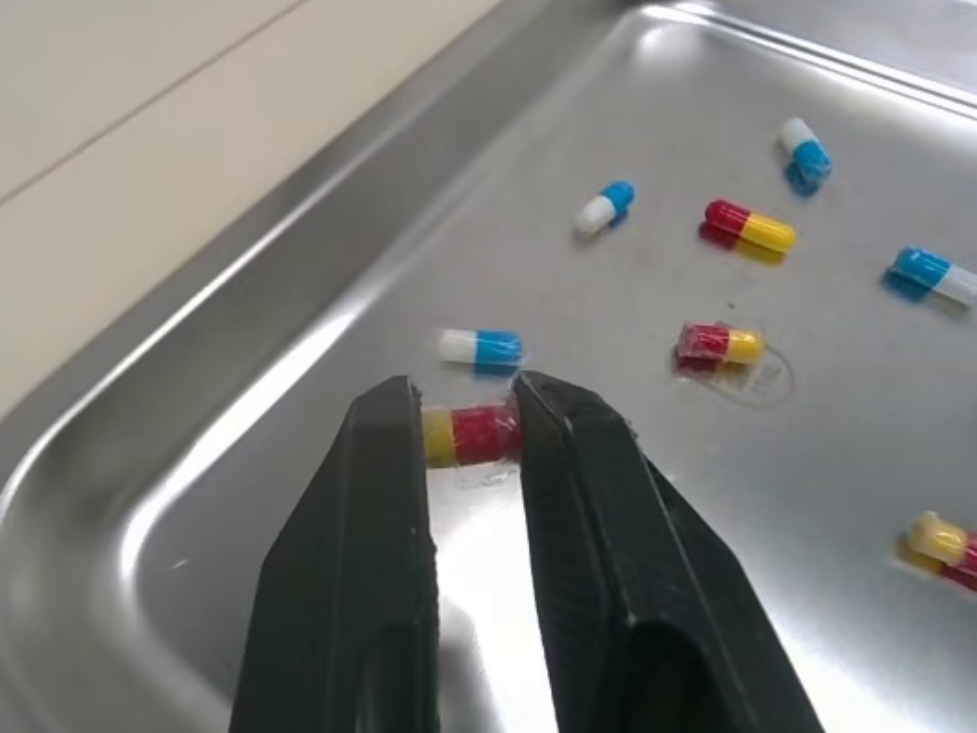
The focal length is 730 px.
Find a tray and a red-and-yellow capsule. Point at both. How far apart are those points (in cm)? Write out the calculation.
Tray: at (113, 521), depth ≈ 14.4 cm
Red-and-yellow capsule: at (746, 224), depth ≈ 18.7 cm
Gap in the image plane ≈ 15.9 cm
Depth gap = 18.7 - 14.4 = 4.3 cm
Distance = sqrt(gap in the image plane^2 + depth gap^2) = sqrt(15.9^2 + 4.3^2) = 16.5 cm
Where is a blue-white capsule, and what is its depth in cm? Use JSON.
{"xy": [807, 169], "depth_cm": 19.9}
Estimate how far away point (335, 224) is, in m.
0.181
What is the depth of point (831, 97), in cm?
22.3
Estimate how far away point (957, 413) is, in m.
0.156
